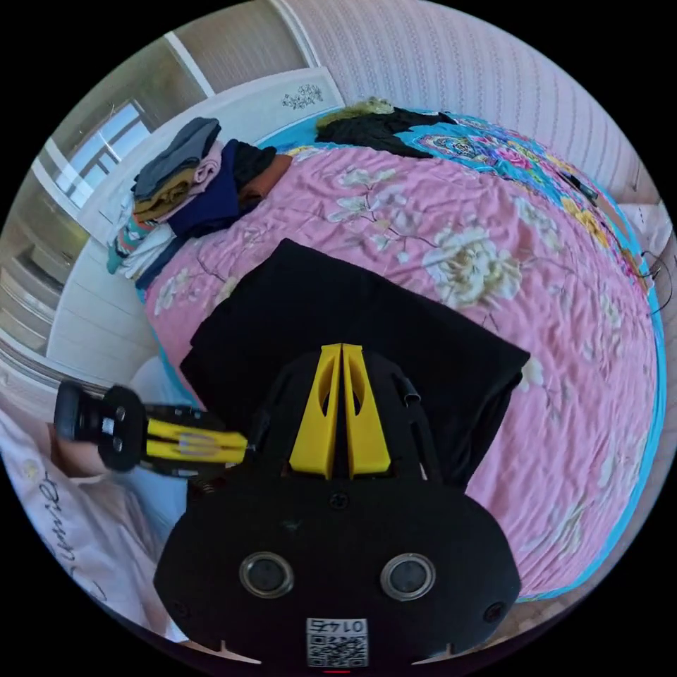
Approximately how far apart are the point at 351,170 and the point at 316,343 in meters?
0.49

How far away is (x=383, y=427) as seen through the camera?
0.07 m

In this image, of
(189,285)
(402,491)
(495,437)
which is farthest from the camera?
(189,285)

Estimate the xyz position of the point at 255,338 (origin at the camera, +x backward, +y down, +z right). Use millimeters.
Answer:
(-294, -9, -123)

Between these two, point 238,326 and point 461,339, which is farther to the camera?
point 238,326

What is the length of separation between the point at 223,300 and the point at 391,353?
0.32 m

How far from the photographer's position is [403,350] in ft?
0.76

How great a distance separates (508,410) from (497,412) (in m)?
0.02

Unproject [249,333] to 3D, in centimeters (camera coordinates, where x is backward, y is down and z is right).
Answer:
(-30.0, -1.7, -13.5)

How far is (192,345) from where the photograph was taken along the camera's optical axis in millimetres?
343

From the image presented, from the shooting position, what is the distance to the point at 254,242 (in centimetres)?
38.9

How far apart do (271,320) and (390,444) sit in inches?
10.66

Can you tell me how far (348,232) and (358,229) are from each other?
21 mm

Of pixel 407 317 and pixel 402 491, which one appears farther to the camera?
pixel 407 317

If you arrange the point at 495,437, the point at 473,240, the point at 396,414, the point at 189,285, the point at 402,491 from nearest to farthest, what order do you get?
the point at 402,491
the point at 396,414
the point at 495,437
the point at 473,240
the point at 189,285

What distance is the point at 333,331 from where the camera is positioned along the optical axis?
0.865 feet

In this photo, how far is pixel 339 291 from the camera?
280mm

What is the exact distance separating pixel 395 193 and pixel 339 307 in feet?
1.00

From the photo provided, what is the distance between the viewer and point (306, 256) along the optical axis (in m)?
0.32

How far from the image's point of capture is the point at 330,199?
0.38 meters

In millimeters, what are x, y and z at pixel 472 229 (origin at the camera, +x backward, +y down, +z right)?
(-272, -208, 249)

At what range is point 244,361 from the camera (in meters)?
0.29

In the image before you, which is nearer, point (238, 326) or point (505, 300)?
point (505, 300)
